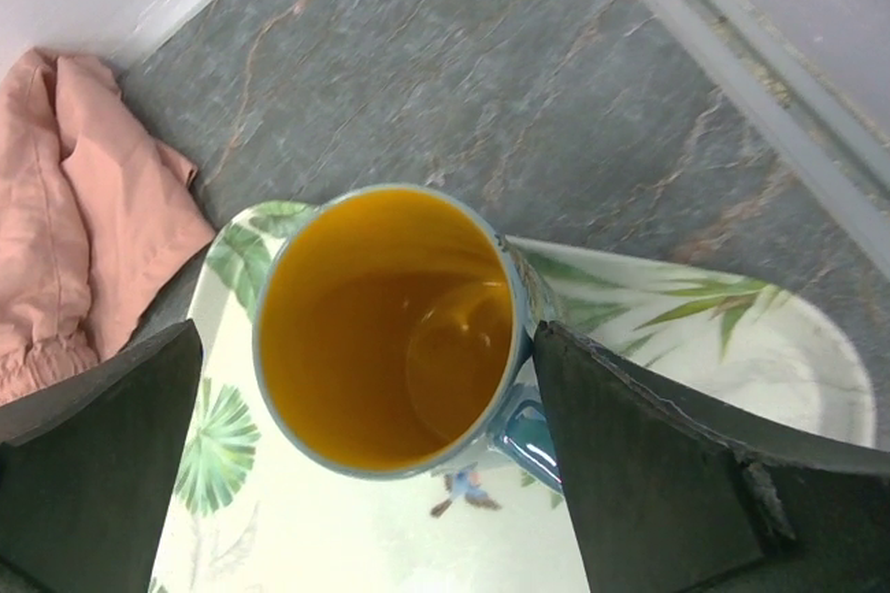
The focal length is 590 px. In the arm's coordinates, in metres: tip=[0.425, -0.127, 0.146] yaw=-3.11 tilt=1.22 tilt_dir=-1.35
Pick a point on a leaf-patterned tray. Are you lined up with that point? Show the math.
Leaf-patterned tray: pixel (278, 525)
Where the gripper would land, going straight down: (468, 367)
Gap right in the image: about -0.119 m
Gap up in the image: about -0.066 m
Image right, in the arm's axes = (cos(yaw), sin(yaw)) = (cos(-3.11), sin(-3.11)) = (-1.000, -0.032)
Image up, in the arm's axes = (-sin(yaw), cos(yaw)) = (0.032, -1.000)
Move = gap right * image right + gap up * image up = -0.119 * (-1.000, -0.032) + (-0.066) * (0.032, -1.000) = (0.117, 0.070) m
Target = tip + move = (0.425, -0.127) + (0.117, 0.070) = (0.542, -0.057) m
Distance to move = sqrt(0.117^2 + 0.070^2) = 0.136 m
Lined up (within 0.02 m)? 0.136 >= 0.02, so no
